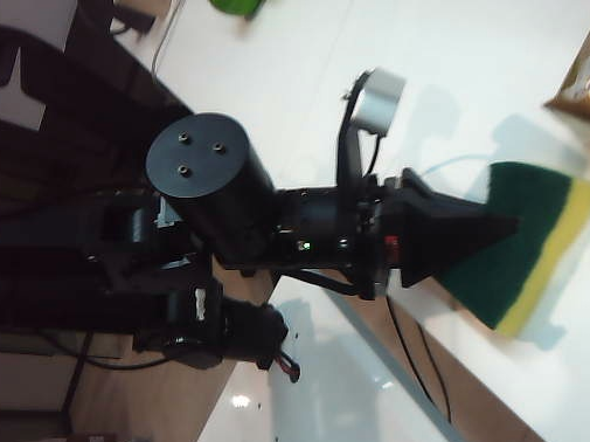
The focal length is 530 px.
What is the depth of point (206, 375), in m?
2.58
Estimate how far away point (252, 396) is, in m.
0.58
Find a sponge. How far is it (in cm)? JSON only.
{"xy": [500, 283], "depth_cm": 34.8}
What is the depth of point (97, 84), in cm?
158.3
